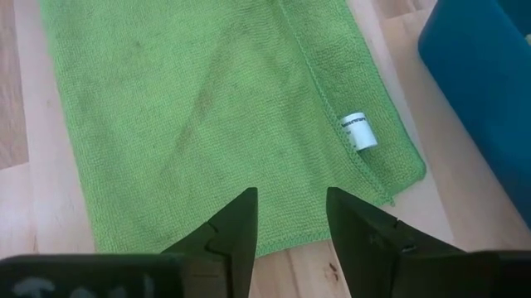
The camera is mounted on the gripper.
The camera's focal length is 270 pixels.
Is the small white tag @ (354,124) neither left of the centre nor in the exact middle of the photo?
yes
Camera's-eye view: which sideways move, left or right, would risk hitting the small white tag @ (354,124)?
right
